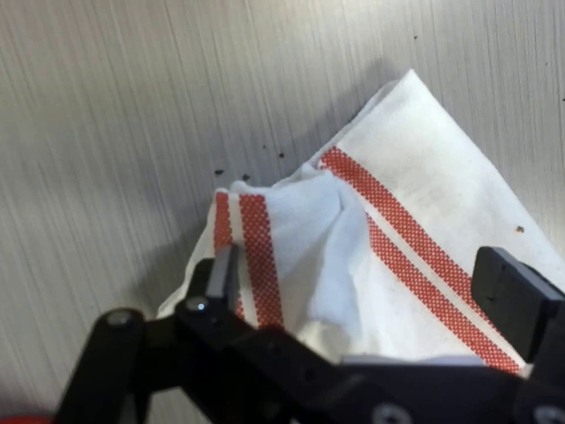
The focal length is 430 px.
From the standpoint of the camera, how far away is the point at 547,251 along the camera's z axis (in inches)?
8.27

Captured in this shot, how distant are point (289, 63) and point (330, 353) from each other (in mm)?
124

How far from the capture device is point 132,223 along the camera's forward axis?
0.198m

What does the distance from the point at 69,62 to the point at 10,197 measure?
65 mm

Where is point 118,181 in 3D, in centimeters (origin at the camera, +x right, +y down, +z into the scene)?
(-7.4, -1.4, 19.4)

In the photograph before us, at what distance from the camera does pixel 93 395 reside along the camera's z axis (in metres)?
0.084

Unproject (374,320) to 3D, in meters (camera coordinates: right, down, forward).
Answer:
(0.041, 0.049, 0.194)

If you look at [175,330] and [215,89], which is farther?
[215,89]

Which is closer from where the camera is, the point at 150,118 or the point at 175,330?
the point at 175,330

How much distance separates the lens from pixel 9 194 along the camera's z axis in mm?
189

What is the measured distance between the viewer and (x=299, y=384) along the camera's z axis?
0.083 meters

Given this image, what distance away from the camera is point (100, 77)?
0.606 feet

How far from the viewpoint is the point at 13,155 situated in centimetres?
18.6

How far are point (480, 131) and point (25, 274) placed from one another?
0.224 m

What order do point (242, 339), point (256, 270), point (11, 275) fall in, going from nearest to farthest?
1. point (242, 339)
2. point (256, 270)
3. point (11, 275)

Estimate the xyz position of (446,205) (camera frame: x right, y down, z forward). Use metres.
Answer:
(0.074, -0.003, 0.198)

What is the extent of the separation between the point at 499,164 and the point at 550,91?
0.041 m

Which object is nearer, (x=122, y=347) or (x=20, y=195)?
(x=122, y=347)

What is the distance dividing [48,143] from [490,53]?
20.5 centimetres

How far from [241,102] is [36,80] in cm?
8.7

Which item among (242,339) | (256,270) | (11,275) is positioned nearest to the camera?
(242,339)

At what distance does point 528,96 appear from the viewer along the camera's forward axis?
0.210m

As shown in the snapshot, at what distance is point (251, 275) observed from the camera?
0.160 meters
